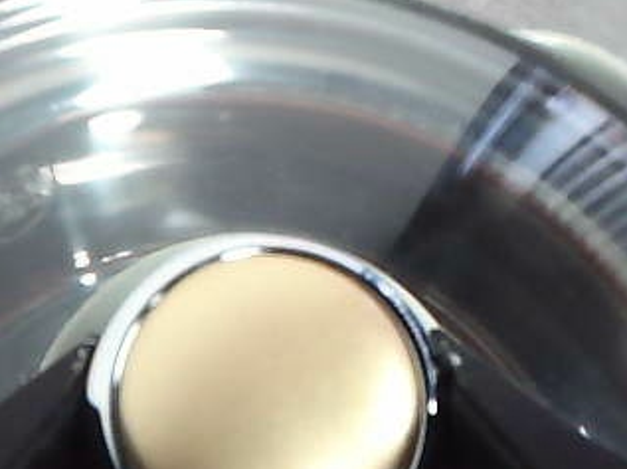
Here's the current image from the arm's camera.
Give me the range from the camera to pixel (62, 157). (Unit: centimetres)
18.6 centimetres
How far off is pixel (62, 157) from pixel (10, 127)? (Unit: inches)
0.5 inches
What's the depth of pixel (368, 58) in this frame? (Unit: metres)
0.191 metres
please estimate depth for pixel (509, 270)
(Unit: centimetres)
18.9 centimetres
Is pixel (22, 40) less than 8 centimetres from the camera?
no
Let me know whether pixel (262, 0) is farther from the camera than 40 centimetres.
no
